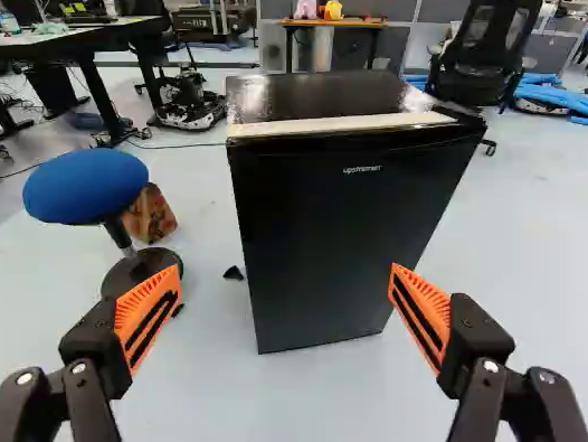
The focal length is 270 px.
<question>Is pixel column 350, row 110 farther from the camera than the round blue-topped stool? Reply YES or NO.</question>
<answer>NO.</answer>
<question>Tell me the distance between pixel column 167, row 260 and the boxy black fridge located at column 333, row 225. Round it.</question>
<answer>83 centimeters.</answer>
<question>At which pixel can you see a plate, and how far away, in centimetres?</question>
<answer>I don't see a plate.</answer>
<question>Can you tell how far pixel column 6, row 6 is from the camera? Round it.</question>
<answer>135 centimeters.</answer>
<question>How far is pixel column 446, row 29 from me, looking through this camera? Round it.</question>
<answer>281 centimeters.</answer>
<question>Give the pixel coordinates of the pale blue floor.</question>
<answer>column 205, row 404</answer>
